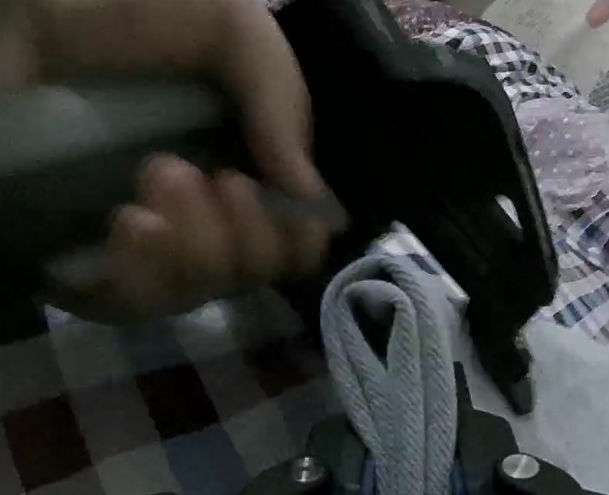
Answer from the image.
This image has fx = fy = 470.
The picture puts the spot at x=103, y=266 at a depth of 3 inches.
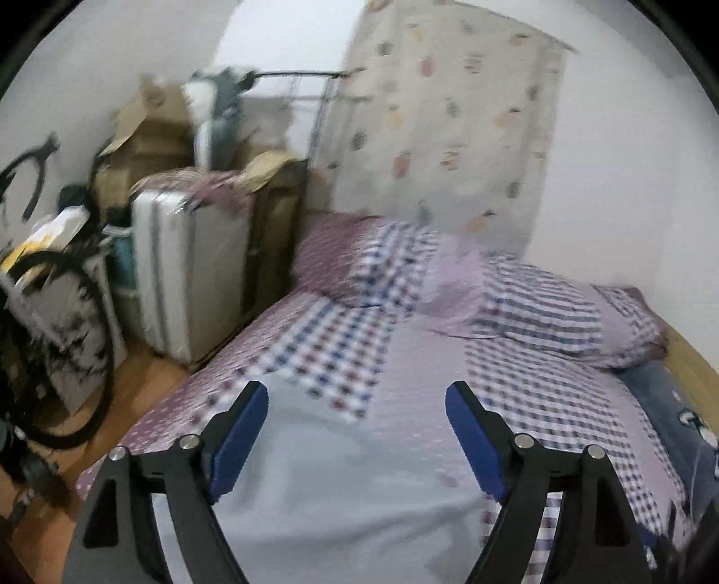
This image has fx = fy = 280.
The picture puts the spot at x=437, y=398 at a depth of 23 inches.
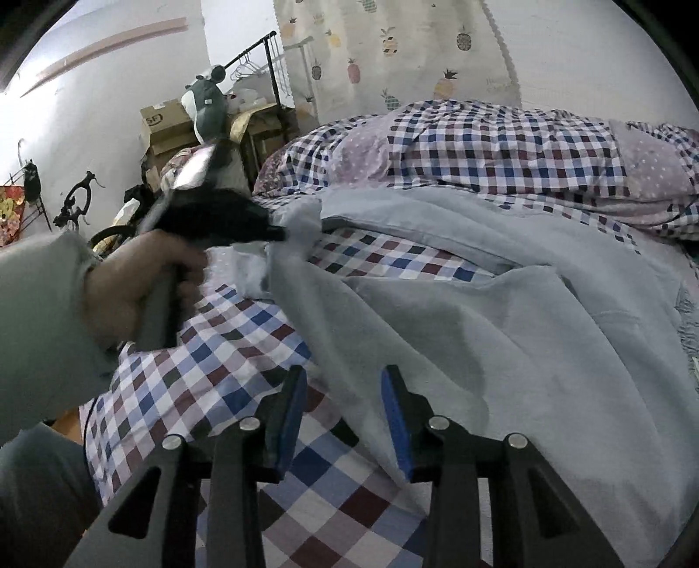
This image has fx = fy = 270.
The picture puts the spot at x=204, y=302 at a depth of 16 inches.
